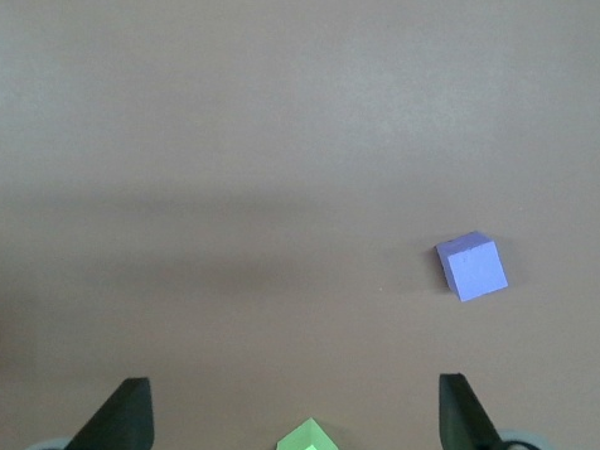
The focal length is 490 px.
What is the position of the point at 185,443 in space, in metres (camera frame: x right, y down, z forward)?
(-0.154, 0.297, 0.685)

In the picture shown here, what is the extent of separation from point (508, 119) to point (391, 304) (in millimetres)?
279

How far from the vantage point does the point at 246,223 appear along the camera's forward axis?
627 millimetres

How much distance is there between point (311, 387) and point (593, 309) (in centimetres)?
38.8

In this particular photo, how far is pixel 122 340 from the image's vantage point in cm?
66.2

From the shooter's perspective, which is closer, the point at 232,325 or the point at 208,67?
the point at 208,67

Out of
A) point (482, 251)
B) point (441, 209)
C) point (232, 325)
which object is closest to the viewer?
point (482, 251)

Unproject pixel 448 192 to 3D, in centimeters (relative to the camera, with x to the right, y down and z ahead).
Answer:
(18.8, -4.2, 60.7)

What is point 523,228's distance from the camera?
0.611 m

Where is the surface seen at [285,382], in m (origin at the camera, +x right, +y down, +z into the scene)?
(-0.019, 0.210, 0.663)

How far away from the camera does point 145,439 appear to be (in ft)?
0.499

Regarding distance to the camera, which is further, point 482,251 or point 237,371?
point 237,371

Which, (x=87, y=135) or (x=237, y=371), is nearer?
(x=87, y=135)

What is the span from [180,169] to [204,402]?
31.4 centimetres

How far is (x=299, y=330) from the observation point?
649mm

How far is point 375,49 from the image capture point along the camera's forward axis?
58.0cm

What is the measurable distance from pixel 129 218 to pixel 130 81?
171 mm

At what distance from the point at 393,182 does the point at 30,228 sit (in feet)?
1.529

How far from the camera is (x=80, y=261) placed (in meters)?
0.646

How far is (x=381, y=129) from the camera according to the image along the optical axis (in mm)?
597

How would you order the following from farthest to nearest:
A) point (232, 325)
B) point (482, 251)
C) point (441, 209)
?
point (232, 325) → point (441, 209) → point (482, 251)

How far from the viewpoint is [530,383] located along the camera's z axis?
648 millimetres

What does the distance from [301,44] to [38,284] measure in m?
0.456
